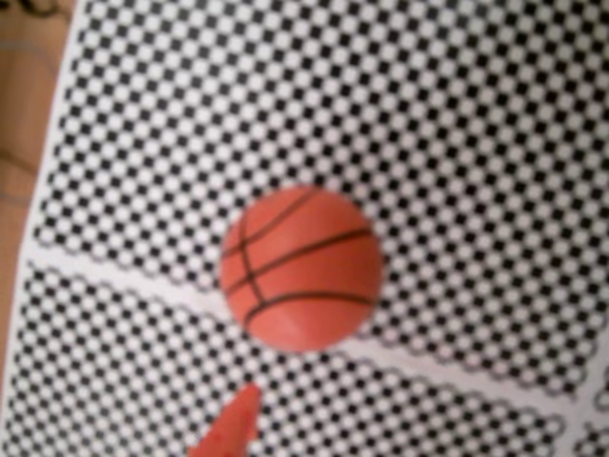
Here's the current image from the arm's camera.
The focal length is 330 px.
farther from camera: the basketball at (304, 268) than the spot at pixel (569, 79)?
No

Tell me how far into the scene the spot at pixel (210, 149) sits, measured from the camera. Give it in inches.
About 5.9 inches

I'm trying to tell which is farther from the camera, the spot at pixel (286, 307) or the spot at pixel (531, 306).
The spot at pixel (531, 306)

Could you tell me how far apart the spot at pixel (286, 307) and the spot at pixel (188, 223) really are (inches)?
About 3.1 inches

